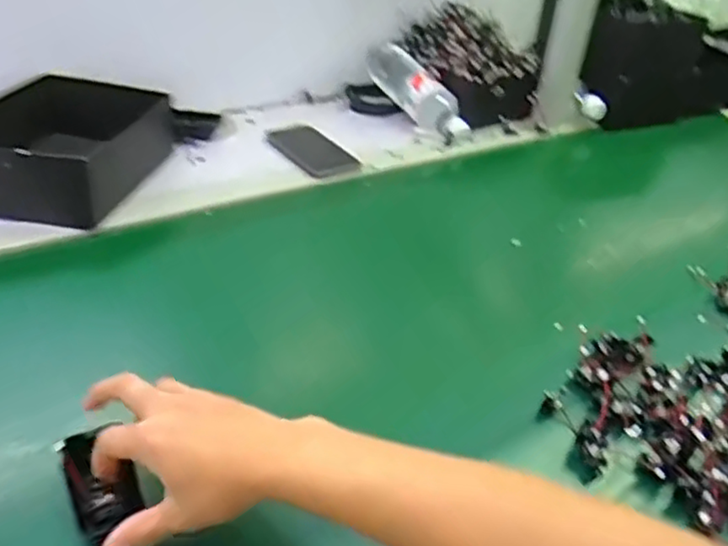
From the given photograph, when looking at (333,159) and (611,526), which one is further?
(333,159)

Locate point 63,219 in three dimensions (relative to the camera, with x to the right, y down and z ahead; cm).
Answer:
(-33.4, -6.0, 74.3)

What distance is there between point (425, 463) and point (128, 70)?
1160 millimetres

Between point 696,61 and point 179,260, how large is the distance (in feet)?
3.182

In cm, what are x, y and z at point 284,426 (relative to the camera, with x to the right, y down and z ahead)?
(-4.8, 9.3, 40.4)

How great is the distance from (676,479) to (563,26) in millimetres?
741

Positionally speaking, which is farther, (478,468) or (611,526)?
(478,468)

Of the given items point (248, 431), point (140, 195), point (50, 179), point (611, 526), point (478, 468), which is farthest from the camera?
point (140, 195)

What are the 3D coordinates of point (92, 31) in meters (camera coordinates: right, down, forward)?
(-0.504, -0.448, 1.239)

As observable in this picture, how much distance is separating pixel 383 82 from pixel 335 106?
0.090m

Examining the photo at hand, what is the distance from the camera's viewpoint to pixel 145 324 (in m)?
0.852

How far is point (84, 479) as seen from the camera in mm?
460

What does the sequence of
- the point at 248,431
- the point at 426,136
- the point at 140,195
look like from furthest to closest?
the point at 426,136
the point at 140,195
the point at 248,431

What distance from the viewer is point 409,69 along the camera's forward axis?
1.086 meters

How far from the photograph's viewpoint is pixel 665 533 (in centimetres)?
31.1

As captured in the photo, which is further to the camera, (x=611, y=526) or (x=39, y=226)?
(x=39, y=226)

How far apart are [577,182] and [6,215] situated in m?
0.837

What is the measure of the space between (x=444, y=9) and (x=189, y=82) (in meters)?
0.508

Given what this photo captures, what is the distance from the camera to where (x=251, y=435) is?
0.397 meters

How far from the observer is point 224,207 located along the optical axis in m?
0.827

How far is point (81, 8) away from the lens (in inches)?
47.65

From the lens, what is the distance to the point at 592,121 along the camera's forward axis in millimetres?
1130

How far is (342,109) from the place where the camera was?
3.697 ft
